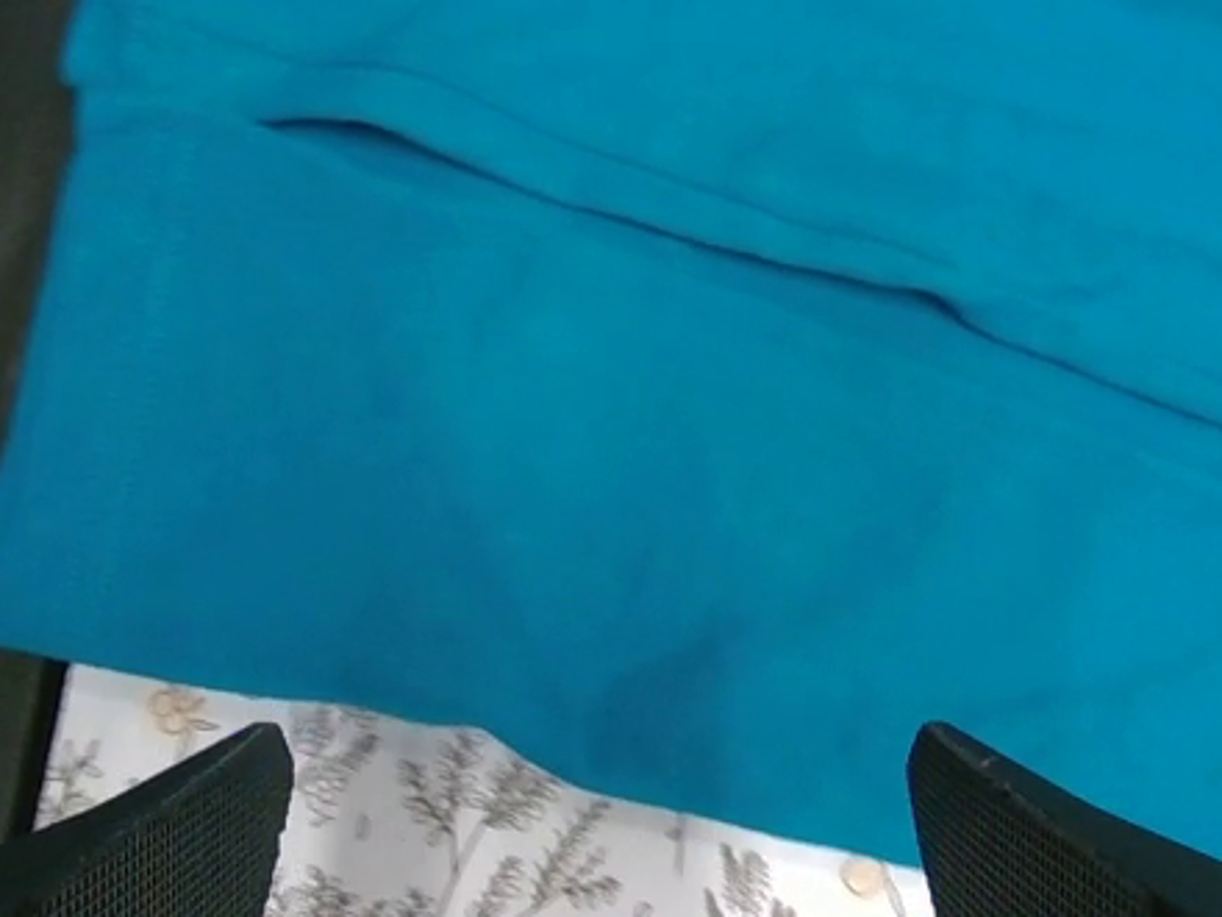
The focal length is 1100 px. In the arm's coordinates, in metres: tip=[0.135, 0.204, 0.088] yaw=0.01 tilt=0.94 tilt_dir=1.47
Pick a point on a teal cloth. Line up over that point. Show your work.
Teal cloth: pixel (695, 362)
Going straight down, the gripper lands at: (547, 726)
Offset right in the image: about 0.031 m
Offset up in the image: about 0.076 m
Image right, in the arm's axes = (cos(yaw), sin(yaw)) = (cos(0.01), sin(0.01)) = (1.000, 0.010)
Image up, in the arm's axes = (-sin(yaw), cos(yaw)) = (-0.010, 1.000)
Move = offset right * image right + offset up * image up = 0.031 * (1.000, 0.010) + 0.076 * (-0.010, 1.000) = (0.030, 0.076) m
Target = tip + move = (0.135, 0.204) + (0.030, 0.076) = (0.165, 0.280) m
Distance to move = sqrt(0.030^2 + 0.076^2) = 0.082 m
Already lined up (within 0.02 m)? 0.082 >= 0.02, so no
